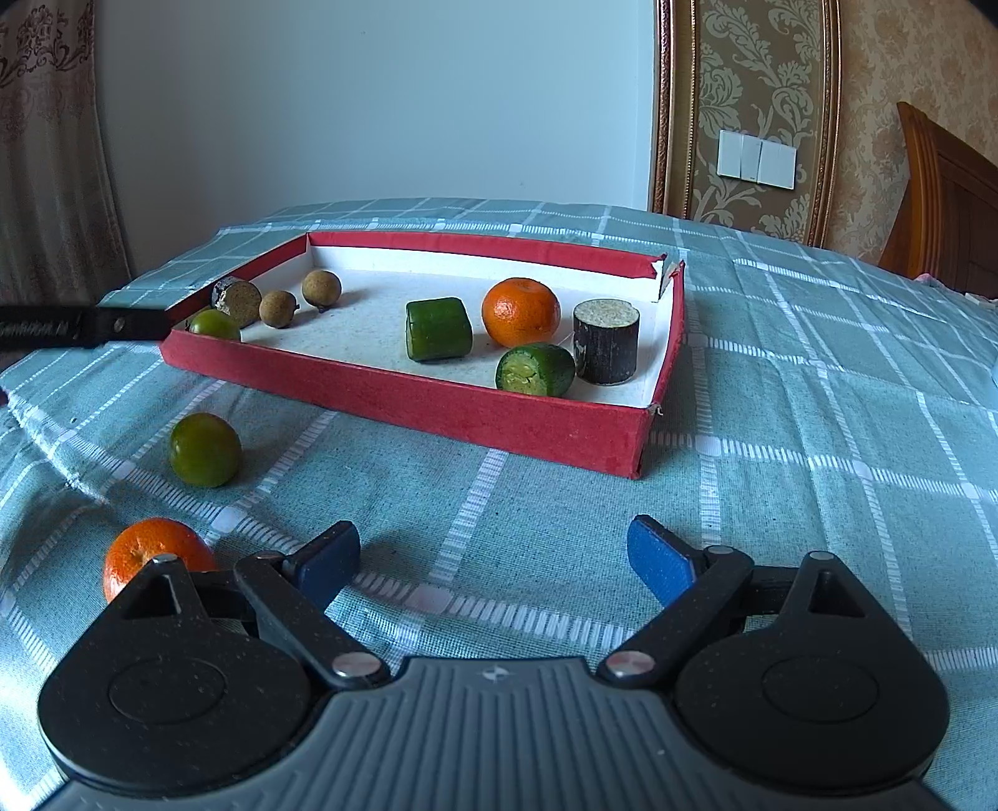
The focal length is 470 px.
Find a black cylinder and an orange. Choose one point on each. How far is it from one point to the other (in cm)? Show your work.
Black cylinder: at (604, 344), depth ≈ 22.2 cm
Orange: at (521, 310), depth ≈ 24.5 cm
Offset across the image ≈ 4.5 cm
Depth offset = 24.5 - 22.2 = 2.3 cm
Distance = sqrt(offset across the image^2 + depth offset^2) = sqrt(4.5^2 + 2.3^2) = 5.1 cm
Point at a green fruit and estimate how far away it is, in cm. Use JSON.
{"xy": [206, 451], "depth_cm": 16.7}
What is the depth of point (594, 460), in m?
0.183
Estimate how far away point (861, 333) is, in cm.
30.5
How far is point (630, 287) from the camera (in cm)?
31.8
